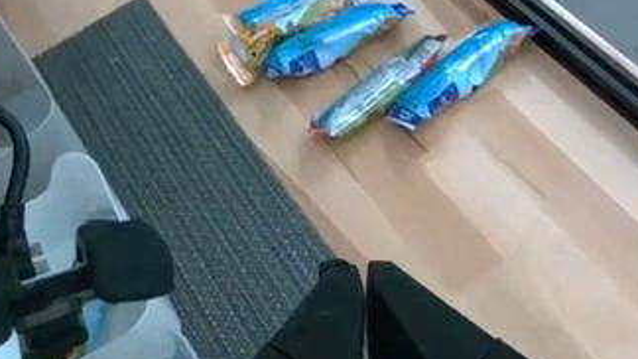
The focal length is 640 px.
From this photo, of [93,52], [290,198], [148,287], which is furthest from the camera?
[93,52]

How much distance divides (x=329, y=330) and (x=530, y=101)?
0.440m

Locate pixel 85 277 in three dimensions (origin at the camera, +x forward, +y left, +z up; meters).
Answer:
(0.281, 0.103, -0.043)

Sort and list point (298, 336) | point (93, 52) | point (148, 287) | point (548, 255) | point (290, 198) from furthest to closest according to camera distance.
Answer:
1. point (93, 52)
2. point (290, 198)
3. point (548, 255)
4. point (148, 287)
5. point (298, 336)

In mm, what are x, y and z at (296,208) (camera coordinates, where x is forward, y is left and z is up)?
(466, 17, -21)

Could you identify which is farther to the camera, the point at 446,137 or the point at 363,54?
the point at 363,54

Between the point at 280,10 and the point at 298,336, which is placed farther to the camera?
the point at 280,10

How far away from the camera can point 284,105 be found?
51.3 centimetres

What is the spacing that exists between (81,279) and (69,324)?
0.020 metres

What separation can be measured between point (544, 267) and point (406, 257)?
89 millimetres

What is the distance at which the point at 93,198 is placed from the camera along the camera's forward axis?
1.476 feet

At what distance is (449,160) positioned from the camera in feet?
1.533

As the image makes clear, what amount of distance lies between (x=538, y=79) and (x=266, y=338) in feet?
0.915

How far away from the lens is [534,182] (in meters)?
0.449

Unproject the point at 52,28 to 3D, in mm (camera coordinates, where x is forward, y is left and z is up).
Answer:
(595, 248, 140)

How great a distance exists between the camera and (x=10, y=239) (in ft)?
0.801

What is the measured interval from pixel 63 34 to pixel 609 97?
18.44 inches

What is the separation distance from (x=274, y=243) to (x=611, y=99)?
264 millimetres

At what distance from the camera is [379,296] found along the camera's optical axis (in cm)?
9.1

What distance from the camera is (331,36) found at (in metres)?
0.512

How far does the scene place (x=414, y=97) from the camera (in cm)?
47.2

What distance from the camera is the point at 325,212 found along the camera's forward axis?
18.18 inches

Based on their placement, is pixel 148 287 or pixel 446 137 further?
pixel 446 137
